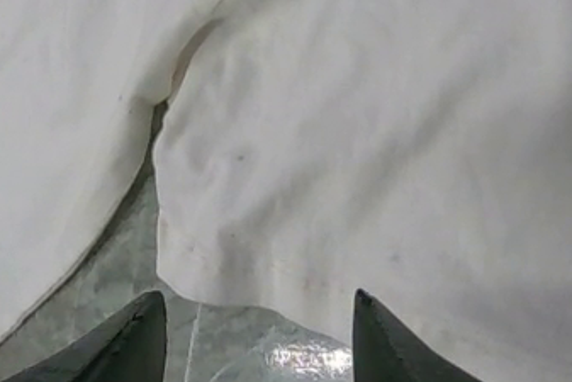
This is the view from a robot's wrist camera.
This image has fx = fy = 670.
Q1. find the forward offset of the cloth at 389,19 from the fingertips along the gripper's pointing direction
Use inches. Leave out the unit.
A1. 4.3

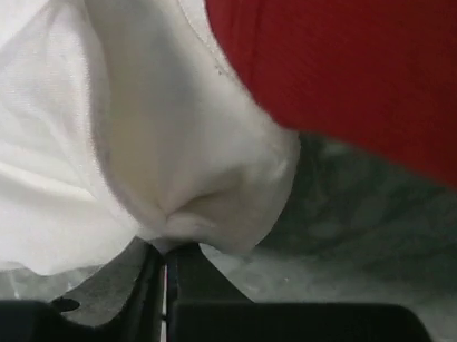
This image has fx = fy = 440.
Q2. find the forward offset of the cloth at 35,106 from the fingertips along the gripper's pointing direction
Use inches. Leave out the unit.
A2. 1.1

